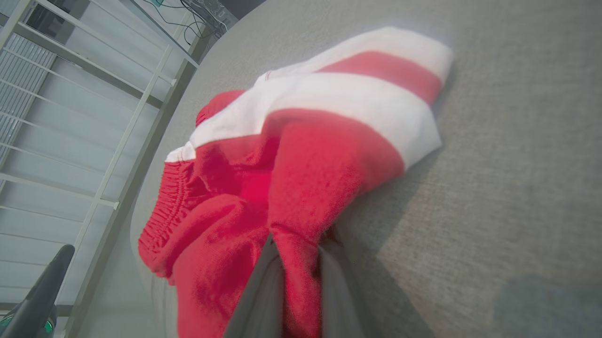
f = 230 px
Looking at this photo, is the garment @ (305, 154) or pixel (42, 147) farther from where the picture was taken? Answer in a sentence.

Measured from the camera, the farther of the garment @ (305, 154) and pixel (42, 147) is pixel (42, 147).

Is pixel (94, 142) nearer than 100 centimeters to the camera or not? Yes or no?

no

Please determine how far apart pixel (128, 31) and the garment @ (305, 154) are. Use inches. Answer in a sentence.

Measured point to point, pixel (128, 31) and the garment @ (305, 154) are 72.9 inches apart.

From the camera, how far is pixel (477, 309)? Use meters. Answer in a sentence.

The camera is separated from pixel (477, 309) by 0.065 meters.

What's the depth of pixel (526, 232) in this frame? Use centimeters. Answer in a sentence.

The range from the camera to pixel (526, 232) is 6.4 centimeters.

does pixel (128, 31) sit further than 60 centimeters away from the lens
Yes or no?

yes

